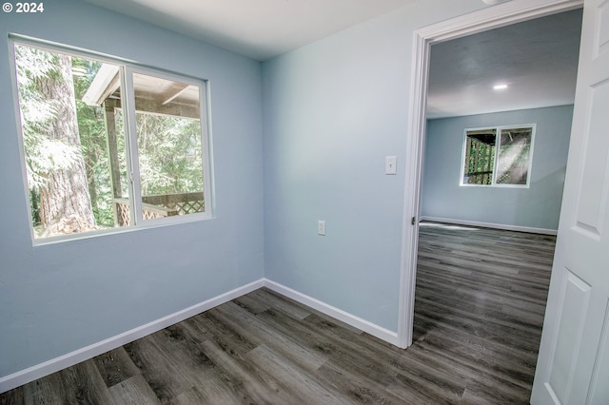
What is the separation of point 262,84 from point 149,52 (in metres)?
1.05

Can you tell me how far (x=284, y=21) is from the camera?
77.9 inches

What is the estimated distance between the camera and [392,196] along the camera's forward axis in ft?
6.57

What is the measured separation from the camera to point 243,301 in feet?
8.93

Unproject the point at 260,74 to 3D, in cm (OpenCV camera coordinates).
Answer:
(-46, -132, 280)

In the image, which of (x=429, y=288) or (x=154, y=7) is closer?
(x=154, y=7)

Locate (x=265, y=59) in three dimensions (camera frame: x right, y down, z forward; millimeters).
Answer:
(-386, -1434, 2719)

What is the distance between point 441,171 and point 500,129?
4.65 feet

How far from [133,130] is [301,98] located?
1.41m

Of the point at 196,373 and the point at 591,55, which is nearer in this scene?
the point at 591,55

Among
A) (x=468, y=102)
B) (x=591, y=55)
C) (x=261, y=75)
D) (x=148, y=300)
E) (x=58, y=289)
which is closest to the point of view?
(x=591, y=55)

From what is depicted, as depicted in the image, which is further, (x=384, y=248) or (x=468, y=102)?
(x=468, y=102)

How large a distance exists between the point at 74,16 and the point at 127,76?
1.35ft

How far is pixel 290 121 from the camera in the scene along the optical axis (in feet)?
8.55

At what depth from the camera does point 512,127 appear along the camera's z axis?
18.5 feet

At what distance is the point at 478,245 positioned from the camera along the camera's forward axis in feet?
15.4

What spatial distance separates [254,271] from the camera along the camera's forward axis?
9.78 ft

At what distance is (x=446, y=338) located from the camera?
2.14 meters

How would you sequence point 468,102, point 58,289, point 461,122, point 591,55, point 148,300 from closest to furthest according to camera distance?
point 591,55, point 58,289, point 148,300, point 468,102, point 461,122

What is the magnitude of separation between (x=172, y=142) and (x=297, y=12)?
1436 millimetres

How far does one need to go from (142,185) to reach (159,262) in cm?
64

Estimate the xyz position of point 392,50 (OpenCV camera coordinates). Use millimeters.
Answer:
(612, -1056, 1890)

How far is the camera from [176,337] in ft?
7.09
